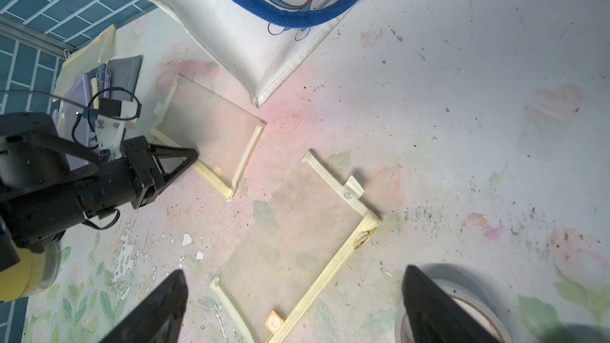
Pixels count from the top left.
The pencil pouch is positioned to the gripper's left.
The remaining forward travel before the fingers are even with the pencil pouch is 31 centimetres.
